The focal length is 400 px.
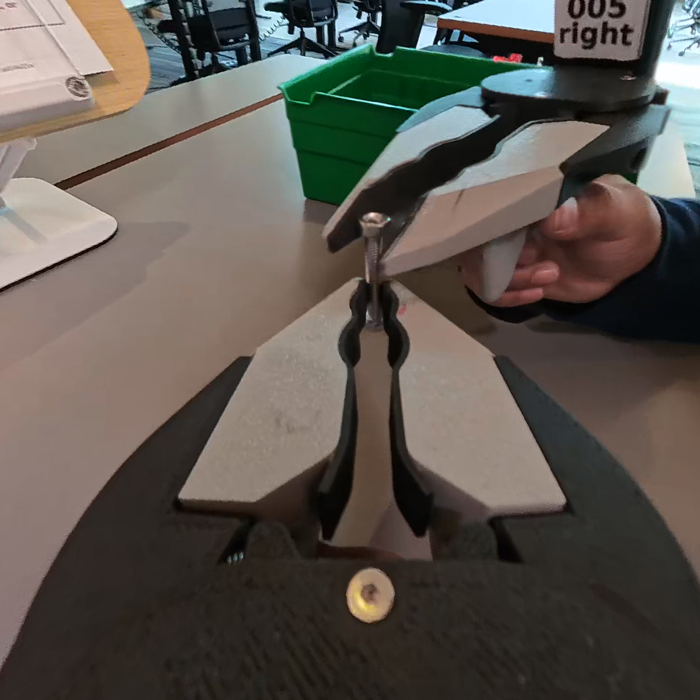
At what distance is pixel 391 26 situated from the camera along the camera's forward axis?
1826 mm

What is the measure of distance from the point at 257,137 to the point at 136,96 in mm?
226

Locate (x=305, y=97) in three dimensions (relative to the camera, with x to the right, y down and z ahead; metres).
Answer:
(-0.040, -0.237, 0.353)

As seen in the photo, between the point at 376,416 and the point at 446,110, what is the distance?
6.27 inches

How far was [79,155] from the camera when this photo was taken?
0.45 meters

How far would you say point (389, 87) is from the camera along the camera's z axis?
1.477 feet

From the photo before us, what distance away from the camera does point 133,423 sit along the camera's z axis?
0.23m

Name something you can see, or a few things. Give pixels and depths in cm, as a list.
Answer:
- grey table (55, 357): 25.7 cm

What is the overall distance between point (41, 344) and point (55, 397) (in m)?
0.05

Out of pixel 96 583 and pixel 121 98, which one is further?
pixel 121 98

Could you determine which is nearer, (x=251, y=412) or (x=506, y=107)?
(x=251, y=412)

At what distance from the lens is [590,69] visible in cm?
16.8

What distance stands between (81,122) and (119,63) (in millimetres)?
56

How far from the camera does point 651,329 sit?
0.829 ft

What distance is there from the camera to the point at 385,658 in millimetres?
48

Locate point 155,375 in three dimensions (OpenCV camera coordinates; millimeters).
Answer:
(-115, 13, 247)

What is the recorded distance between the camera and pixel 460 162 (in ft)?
0.50

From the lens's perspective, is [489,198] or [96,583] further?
[489,198]
